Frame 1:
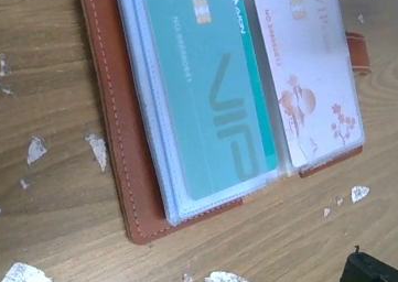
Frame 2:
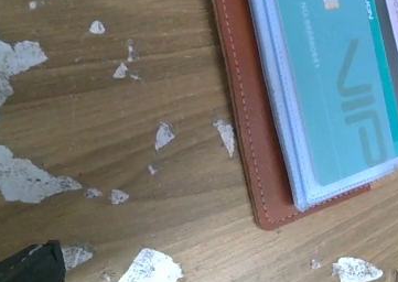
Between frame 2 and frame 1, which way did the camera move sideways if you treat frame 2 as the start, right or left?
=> Right.
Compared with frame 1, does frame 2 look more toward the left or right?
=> Left.
